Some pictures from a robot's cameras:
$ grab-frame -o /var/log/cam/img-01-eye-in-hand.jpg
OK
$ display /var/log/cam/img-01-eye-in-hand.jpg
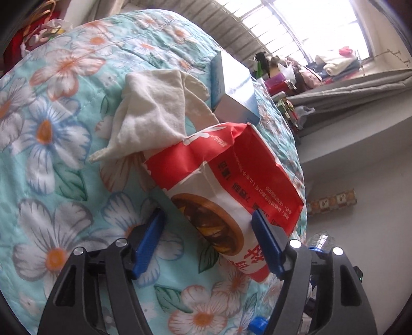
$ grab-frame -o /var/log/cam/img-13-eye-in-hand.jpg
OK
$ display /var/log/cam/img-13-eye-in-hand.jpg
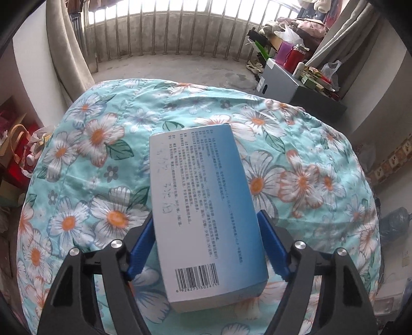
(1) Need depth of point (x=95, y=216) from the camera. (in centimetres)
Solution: 12 cm
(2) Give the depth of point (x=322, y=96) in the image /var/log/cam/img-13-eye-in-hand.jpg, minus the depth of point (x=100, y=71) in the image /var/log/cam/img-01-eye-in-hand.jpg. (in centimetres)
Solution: 54 cm
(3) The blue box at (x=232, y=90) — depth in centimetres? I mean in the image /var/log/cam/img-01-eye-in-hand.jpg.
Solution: 18 cm
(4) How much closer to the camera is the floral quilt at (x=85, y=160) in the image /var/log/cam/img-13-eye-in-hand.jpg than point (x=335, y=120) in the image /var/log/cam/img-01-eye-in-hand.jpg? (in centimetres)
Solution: 93 cm
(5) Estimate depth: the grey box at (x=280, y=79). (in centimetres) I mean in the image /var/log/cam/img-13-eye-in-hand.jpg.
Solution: 72 cm
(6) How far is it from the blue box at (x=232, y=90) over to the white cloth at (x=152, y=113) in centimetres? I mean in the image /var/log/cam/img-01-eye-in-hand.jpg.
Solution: 13 cm
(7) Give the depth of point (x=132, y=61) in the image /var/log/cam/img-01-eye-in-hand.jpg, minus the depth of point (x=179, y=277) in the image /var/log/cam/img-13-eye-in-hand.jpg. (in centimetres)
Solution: 5 cm
